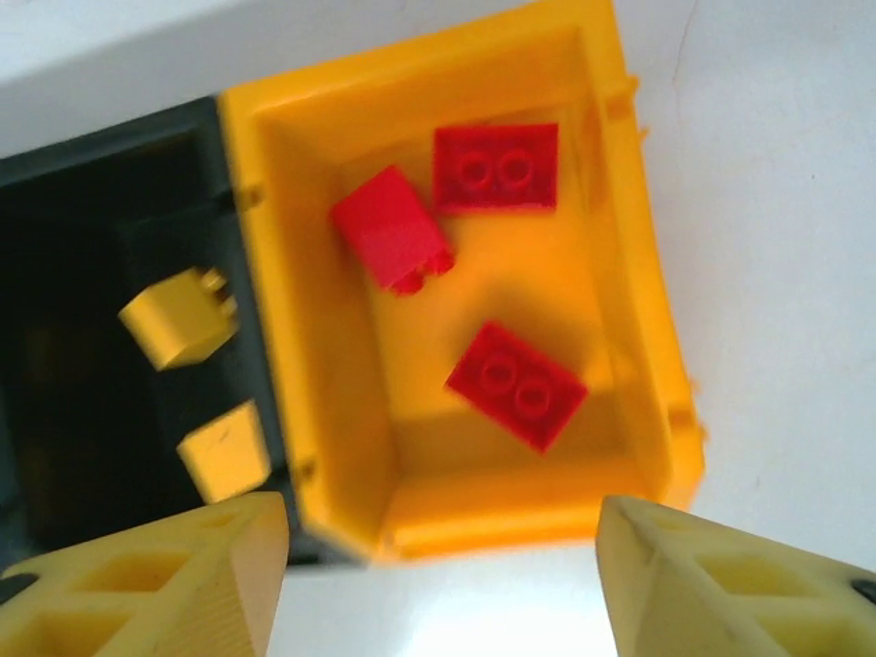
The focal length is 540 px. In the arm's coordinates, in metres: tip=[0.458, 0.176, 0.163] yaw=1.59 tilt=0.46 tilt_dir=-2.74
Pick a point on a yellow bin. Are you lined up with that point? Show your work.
Yellow bin: pixel (405, 475)
Going straight down, the gripper lands at: (497, 401)
Error right in the image: about -0.042 m
Error up in the image: about -0.038 m
Image right, in the arm's axes = (cos(yaw), sin(yaw)) = (cos(1.59), sin(1.59)) = (-0.019, 1.000)
Image up, in the arm's axes = (-sin(yaw), cos(yaw)) = (-1.000, -0.019)
Move = error right * image right + error up * image up = -0.042 * (-0.019, 1.000) + (-0.038) * (-1.000, -0.019) = (0.039, -0.041) m
New position = tip + move = (0.458, 0.176) + (0.039, -0.041) = (0.497, 0.135) m
Length of the move = sqrt(0.039^2 + (-0.041)^2) = 0.057 m
Lined up (within 0.02 m)? 0.057 >= 0.02, so no
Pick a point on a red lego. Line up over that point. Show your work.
Red lego: pixel (512, 382)
Going straight down, the gripper lands at: (497, 401)
Error right in the image: about 0.006 m
Error up in the image: about 0.008 m
Image right, in the arm's axes = (cos(yaw), sin(yaw)) = (cos(1.59), sin(1.59)) = (-0.019, 1.000)
Image up, in the arm's axes = (-sin(yaw), cos(yaw)) = (-1.000, -0.019)
Move = error right * image right + error up * image up = 0.006 * (-0.019, 1.000) + 0.008 * (-1.000, -0.019) = (-0.008, 0.006) m
New position = tip + move = (0.458, 0.176) + (-0.008, 0.006) = (0.450, 0.182) m
Length of the move = sqrt((-0.008)^2 + 0.006^2) = 0.010 m
Lined up before moving (within 0.02 m)? 0.010 < 0.02, so yes
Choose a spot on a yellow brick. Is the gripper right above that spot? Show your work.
Yellow brick: pixel (178, 322)
Going straight down, the gripper lands at: (497, 401)
Error right in the image: about -0.135 m
Error up in the image: about 0.031 m
Image right, in the arm's axes = (cos(yaw), sin(yaw)) = (cos(1.59), sin(1.59)) = (-0.019, 1.000)
Image up, in the arm's axes = (-sin(yaw), cos(yaw)) = (-1.000, -0.019)
Move = error right * image right + error up * image up = -0.135 * (-0.019, 1.000) + 0.031 * (-1.000, -0.019) = (-0.028, -0.136) m
New position = tip + move = (0.458, 0.176) + (-0.028, -0.136) = (0.430, 0.040) m
Length of the move = sqrt((-0.028)^2 + (-0.136)^2) = 0.139 m
Lined up (within 0.02 m)? 0.139 >= 0.02, so no
